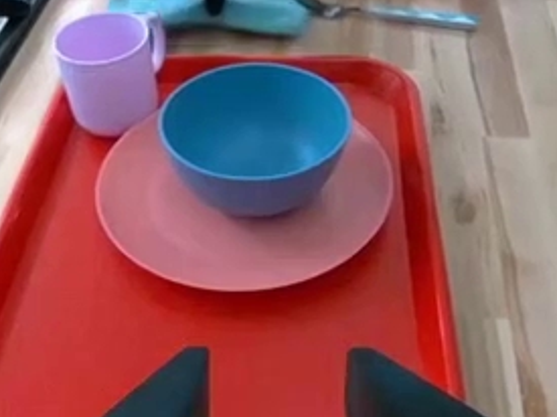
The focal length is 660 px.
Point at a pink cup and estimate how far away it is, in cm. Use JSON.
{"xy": [108, 47], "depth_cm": 61.1}
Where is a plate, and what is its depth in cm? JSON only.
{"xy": [215, 252], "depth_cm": 52.1}
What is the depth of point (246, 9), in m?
0.744
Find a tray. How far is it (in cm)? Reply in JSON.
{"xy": [71, 322], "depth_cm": 49.1}
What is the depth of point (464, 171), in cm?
57.6
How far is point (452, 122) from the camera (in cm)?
61.9
